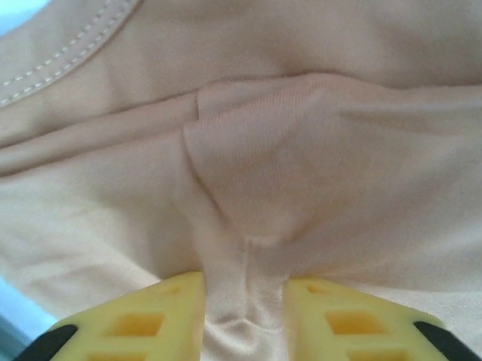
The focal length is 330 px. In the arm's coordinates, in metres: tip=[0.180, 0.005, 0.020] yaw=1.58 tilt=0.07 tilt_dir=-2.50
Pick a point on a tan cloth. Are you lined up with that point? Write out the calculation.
Tan cloth: pixel (216, 144)
Going straight down, the gripper lands at: (244, 275)
Error right in the image: about -0.007 m
Error up in the image: about 0.041 m
Image right, in the arm's axes = (cos(yaw), sin(yaw)) = (cos(1.58), sin(1.58)) = (-0.009, 1.000)
Image up, in the arm's axes = (-sin(yaw), cos(yaw)) = (-1.000, -0.009)
Move = error right * image right + error up * image up = -0.007 * (-0.009, 1.000) + 0.041 * (-1.000, -0.009) = (-0.041, -0.007) m
Target = tip + move = (0.180, 0.005) + (-0.041, -0.007) = (0.139, -0.002) m
Distance to move = sqrt((-0.041)^2 + (-0.007)^2) = 0.042 m
Lined up (within 0.02 m)? 0.042 >= 0.02, so no
